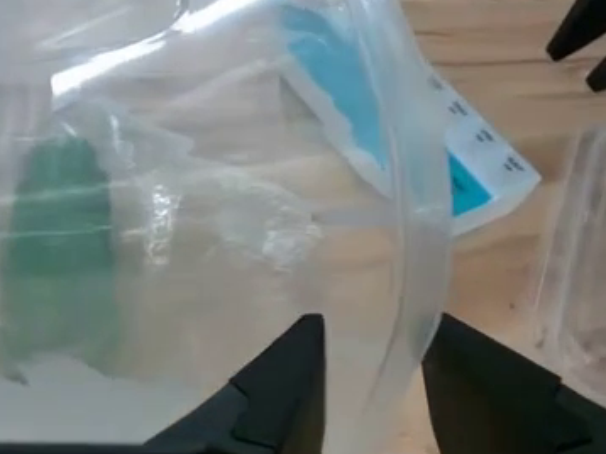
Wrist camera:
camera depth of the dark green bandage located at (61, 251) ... 26.3 cm
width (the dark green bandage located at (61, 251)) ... 4.8 cm
